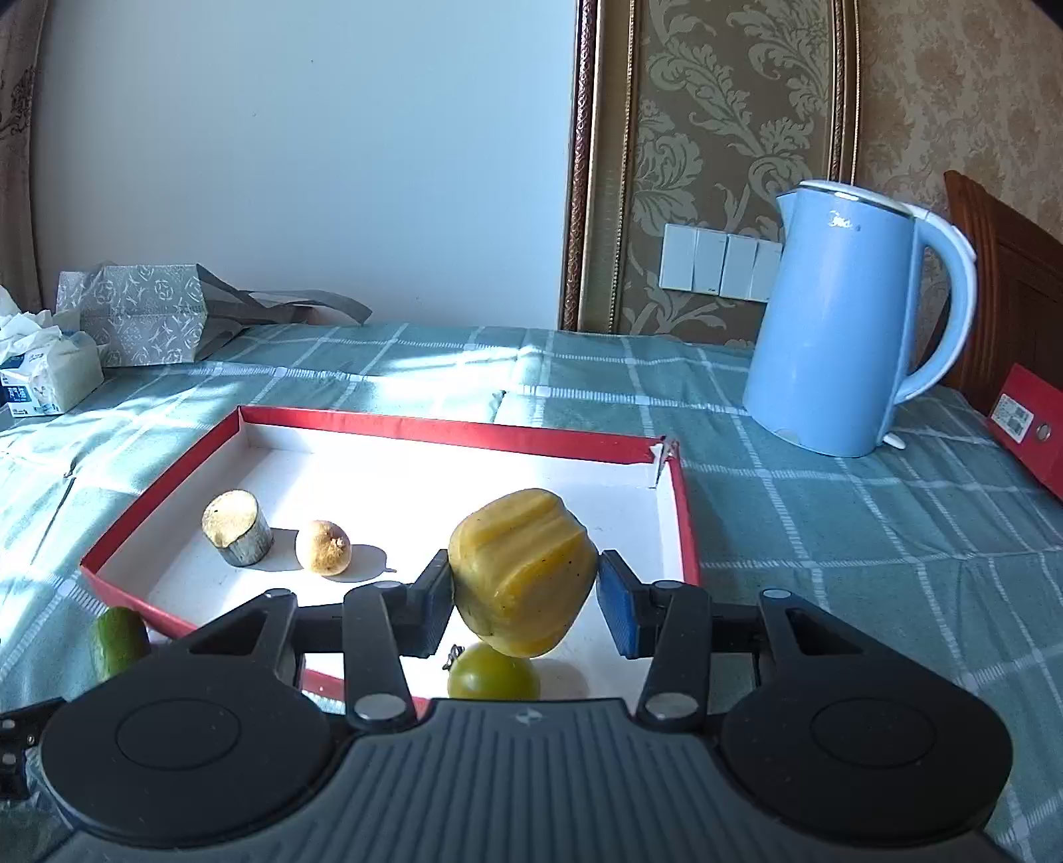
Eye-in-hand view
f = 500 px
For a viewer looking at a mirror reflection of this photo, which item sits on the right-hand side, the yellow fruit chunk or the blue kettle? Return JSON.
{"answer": "the yellow fruit chunk"}

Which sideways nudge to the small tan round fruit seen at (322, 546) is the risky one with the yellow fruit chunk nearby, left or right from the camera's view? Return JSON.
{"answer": "right"}

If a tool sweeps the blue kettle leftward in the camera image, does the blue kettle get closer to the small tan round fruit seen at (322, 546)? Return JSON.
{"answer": "yes"}

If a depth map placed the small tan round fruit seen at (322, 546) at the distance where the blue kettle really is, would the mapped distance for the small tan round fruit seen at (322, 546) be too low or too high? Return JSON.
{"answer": "too high"}

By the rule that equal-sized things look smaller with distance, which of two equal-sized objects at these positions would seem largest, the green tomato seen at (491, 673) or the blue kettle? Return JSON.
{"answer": "the green tomato"}

